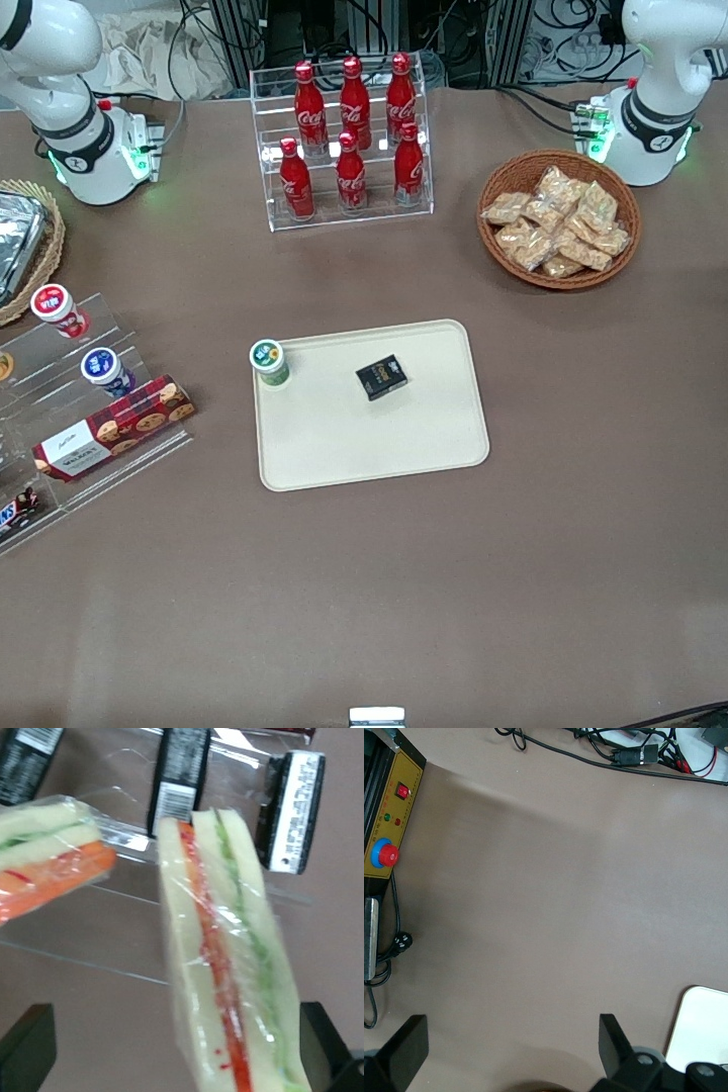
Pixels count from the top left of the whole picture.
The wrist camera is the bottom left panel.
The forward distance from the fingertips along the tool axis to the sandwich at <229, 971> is 30mm.
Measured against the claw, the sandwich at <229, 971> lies right.
